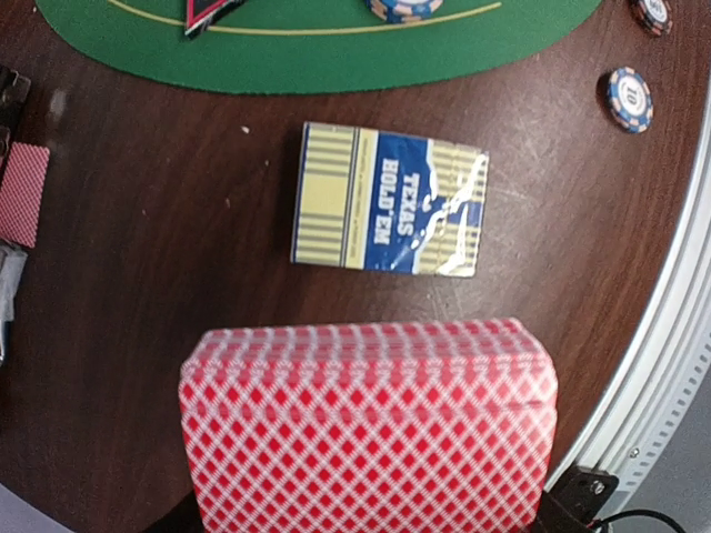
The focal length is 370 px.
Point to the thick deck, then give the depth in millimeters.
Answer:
[367, 433], 52 millimeters

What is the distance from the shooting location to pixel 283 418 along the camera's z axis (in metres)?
0.05

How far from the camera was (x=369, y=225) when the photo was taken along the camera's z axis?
0.563 ft

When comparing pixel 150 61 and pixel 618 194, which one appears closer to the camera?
pixel 150 61

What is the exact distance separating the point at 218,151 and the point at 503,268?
16.8 cm

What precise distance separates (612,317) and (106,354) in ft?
1.09

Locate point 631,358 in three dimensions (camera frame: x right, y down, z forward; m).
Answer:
(0.199, 0.060, 0.227)

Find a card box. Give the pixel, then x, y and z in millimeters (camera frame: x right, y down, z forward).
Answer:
(389, 200), at (11, -36, 170)

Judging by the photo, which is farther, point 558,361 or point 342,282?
point 558,361

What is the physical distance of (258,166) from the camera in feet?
0.59

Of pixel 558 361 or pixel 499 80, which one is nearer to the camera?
pixel 499 80

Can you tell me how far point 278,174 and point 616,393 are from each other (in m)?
0.28

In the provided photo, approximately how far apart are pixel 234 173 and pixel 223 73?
55mm

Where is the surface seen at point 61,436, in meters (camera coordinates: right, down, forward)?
(-0.225, 0.118, 0.196)

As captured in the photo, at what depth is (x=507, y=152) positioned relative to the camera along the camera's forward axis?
7.52 inches

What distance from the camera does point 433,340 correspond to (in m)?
0.06

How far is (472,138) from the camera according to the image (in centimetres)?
18.8

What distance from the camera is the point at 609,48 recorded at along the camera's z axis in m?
0.18

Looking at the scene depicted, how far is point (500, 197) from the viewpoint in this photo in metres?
0.20
